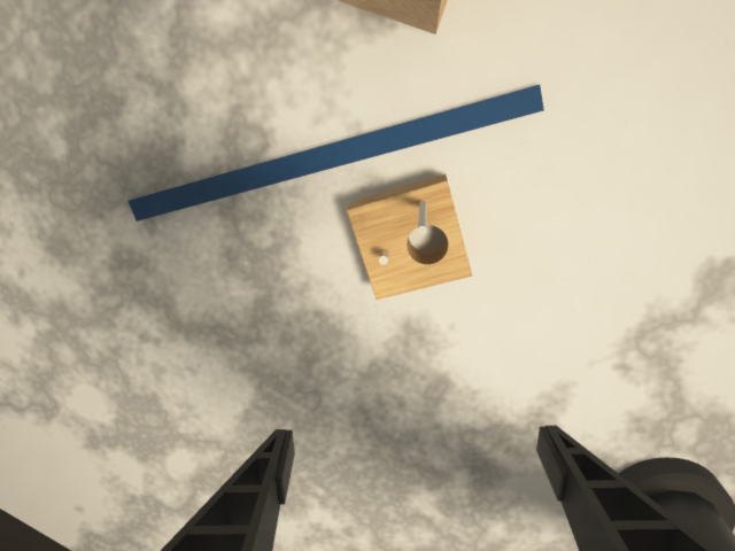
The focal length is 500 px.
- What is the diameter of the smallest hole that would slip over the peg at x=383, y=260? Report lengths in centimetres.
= 0.5
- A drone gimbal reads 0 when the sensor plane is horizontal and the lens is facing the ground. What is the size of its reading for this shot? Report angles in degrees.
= 21
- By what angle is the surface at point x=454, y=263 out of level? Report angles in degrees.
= 0
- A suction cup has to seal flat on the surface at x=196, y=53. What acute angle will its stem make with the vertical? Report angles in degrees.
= 0
